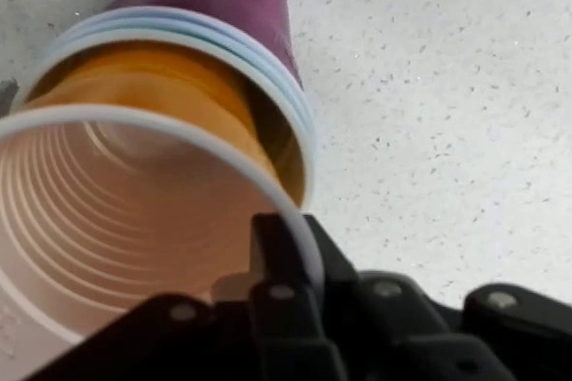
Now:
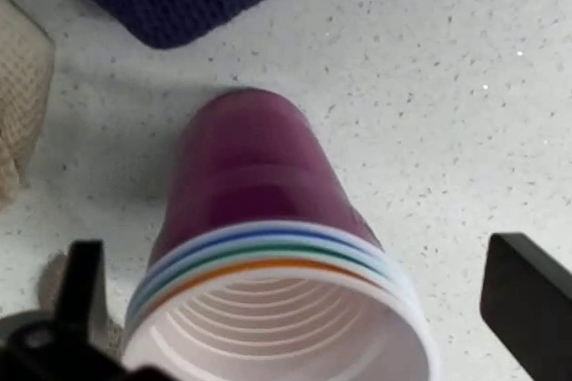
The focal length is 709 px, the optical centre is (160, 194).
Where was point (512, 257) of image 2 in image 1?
on the gripper
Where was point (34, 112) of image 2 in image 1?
out of view
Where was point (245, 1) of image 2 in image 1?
out of view
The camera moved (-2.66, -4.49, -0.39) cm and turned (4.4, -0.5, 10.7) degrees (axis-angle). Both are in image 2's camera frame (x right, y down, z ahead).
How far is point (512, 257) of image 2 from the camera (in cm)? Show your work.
Same point in image 1: it moves with the camera, so can't triangulate
Estimated depth ~ 14.5 cm
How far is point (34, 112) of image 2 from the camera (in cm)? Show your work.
Same point in image 1: out of view, so can't triangulate
Estimated depth ~ 31.4 cm
